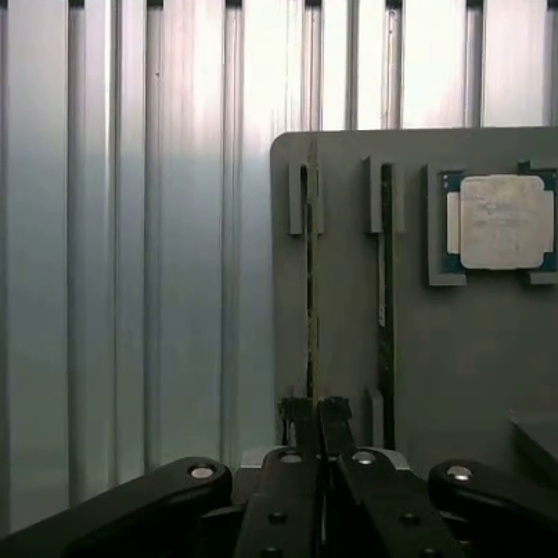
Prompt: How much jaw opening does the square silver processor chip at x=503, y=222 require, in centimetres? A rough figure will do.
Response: About 4 cm across.

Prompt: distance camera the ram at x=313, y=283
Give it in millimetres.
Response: 265 mm, roughly.

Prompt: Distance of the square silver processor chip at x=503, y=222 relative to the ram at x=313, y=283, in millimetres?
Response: It comes to 92 mm.

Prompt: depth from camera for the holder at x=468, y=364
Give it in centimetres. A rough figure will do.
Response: Maybe 26 cm.

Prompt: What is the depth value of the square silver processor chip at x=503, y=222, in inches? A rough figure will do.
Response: Estimated at 10 in.

